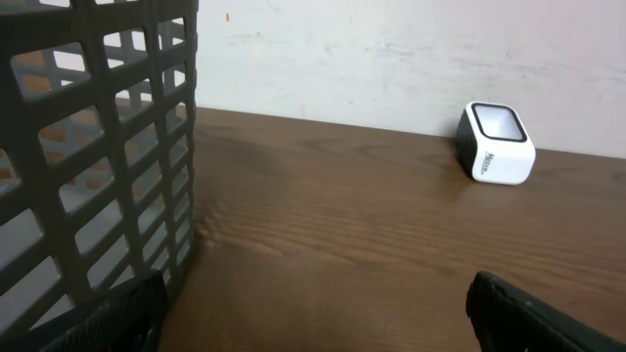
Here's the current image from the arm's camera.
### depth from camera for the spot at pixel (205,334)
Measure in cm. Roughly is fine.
24

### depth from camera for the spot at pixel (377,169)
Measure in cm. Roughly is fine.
47

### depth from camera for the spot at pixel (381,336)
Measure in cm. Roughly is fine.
26

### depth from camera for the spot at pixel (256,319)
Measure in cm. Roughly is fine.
26

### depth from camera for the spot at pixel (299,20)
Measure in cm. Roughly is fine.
51

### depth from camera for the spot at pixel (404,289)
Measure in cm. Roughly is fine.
30

